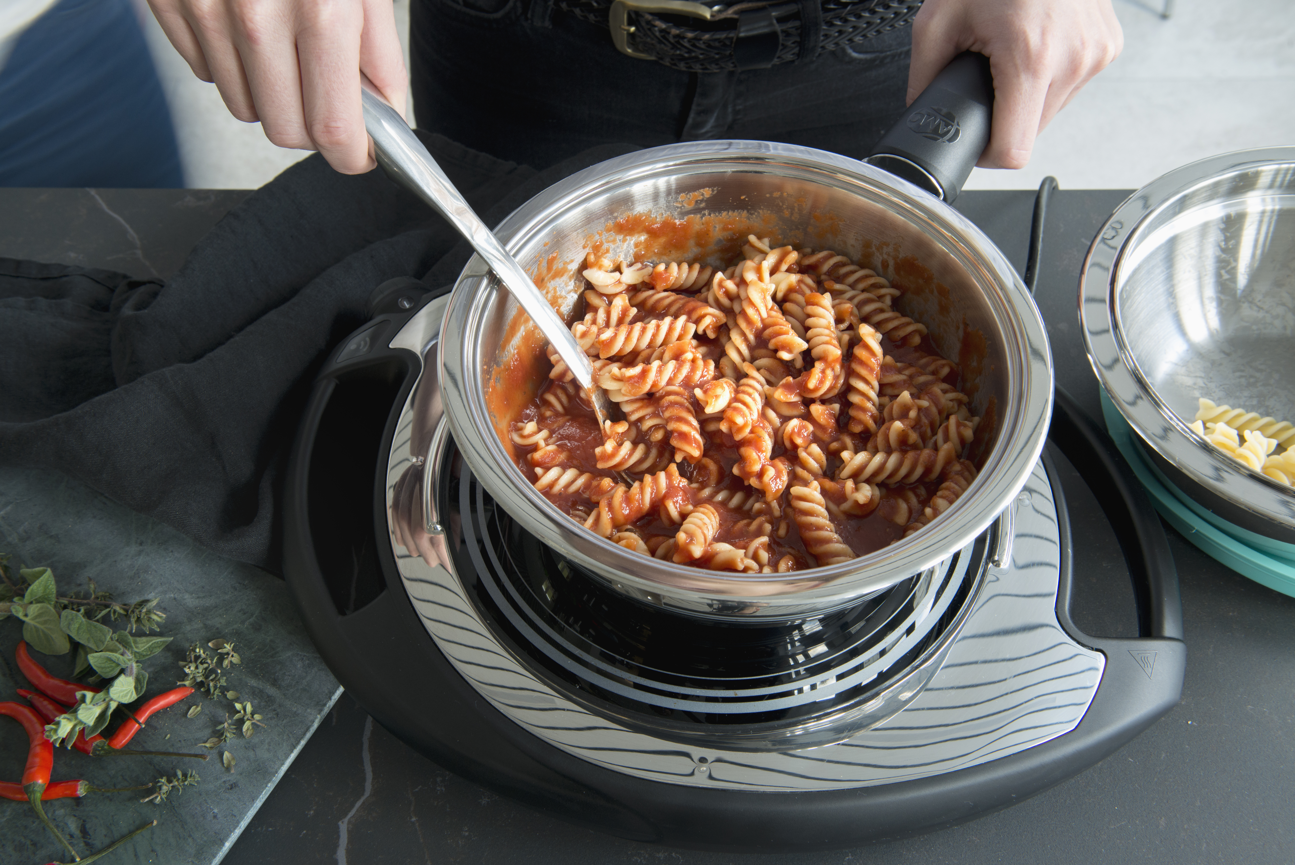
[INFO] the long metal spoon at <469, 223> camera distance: 39 cm.
